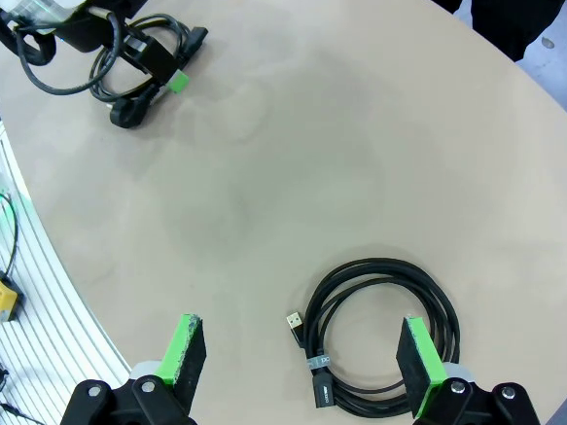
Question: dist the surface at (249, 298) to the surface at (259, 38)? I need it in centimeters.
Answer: About 31.9 centimeters.

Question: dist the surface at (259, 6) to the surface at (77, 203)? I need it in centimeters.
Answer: About 36.1 centimeters.

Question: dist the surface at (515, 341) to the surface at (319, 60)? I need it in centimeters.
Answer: About 38.9 centimeters.

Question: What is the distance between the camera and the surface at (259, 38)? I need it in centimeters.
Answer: About 41.5 centimeters.

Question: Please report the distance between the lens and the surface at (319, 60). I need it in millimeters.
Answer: About 394 millimeters.

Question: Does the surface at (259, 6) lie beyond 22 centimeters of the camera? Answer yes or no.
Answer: Yes.

